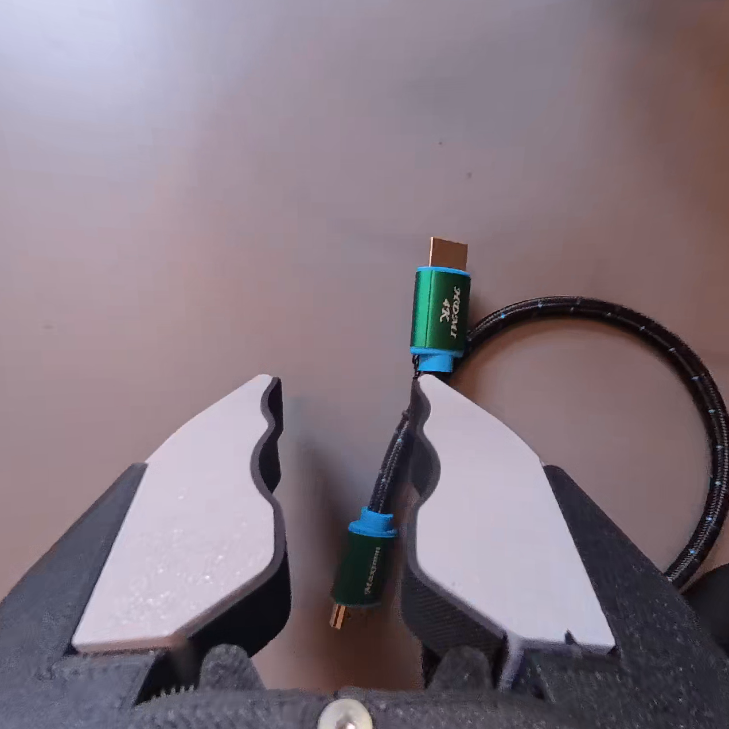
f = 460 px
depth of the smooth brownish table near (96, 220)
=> Somewhere near 156 millimeters.
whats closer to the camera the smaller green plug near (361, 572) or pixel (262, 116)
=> The smaller green plug near (361, 572) sits closer.
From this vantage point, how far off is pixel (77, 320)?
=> Close to 153 millimeters.
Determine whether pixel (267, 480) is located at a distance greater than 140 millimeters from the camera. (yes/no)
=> No.
